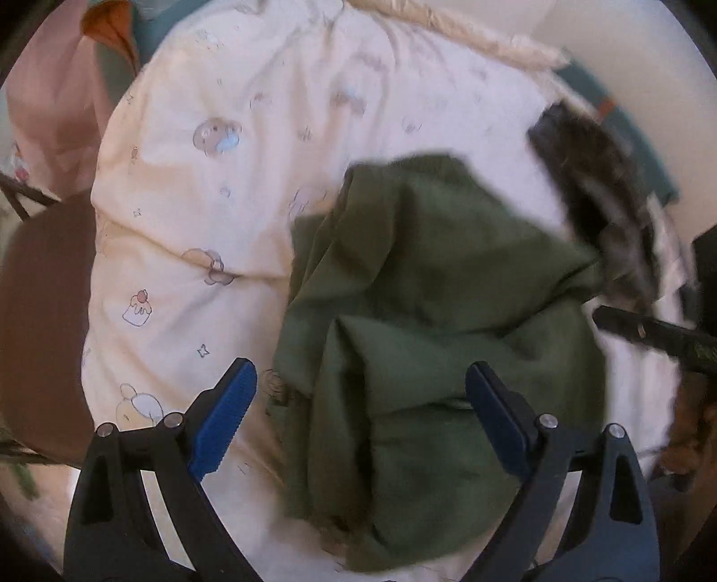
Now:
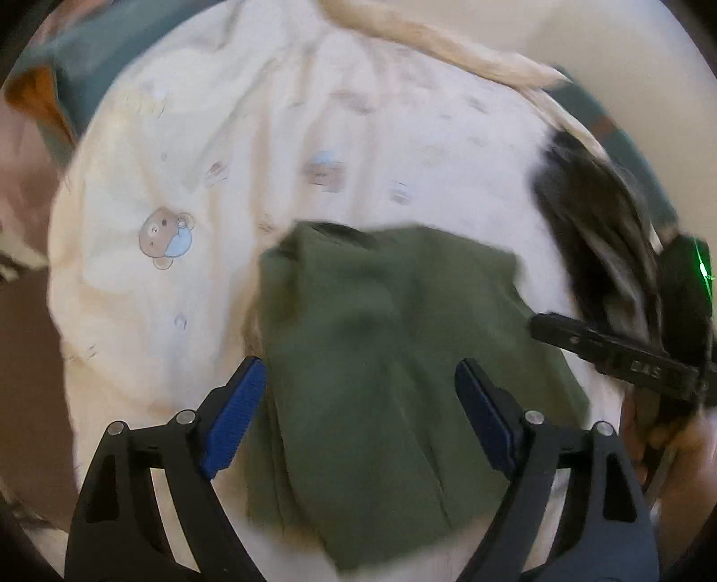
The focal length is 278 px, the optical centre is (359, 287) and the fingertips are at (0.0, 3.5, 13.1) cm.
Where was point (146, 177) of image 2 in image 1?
[203, 95]
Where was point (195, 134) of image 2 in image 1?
[241, 71]
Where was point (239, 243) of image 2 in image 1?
[280, 147]
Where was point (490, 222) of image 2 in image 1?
[492, 158]
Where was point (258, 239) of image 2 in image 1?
[296, 145]
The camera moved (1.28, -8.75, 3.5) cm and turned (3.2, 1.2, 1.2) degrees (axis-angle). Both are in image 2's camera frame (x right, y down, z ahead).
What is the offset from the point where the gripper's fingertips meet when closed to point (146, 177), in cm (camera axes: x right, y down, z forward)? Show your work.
In image 1: (203, 95)
Lens distortion: too large to triangulate
Estimated depth ≈ 17.3 cm
Right of the camera ≈ -18.4 cm
Down from the camera ≈ -9.6 cm
Offset = (right, down, depth) - fingertips = (-18.4, -9.6, 17.3) - (0.0, 3.5, 13.1) = (-18.4, -13.1, 4.2) cm
Between the fingers? no
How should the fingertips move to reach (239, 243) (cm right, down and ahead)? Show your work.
In image 1: (280, 147)
Lens distortion: too large to triangulate
Estimated depth ≈ 20.1 cm
Right of the camera ≈ -9.4 cm
Down from the camera ≈ -3.5 cm
Offset = (right, down, depth) - fingertips = (-9.4, -3.5, 20.1) - (0.0, 3.5, 13.1) = (-9.4, -7.0, 7.0) cm
Between the fingers? no
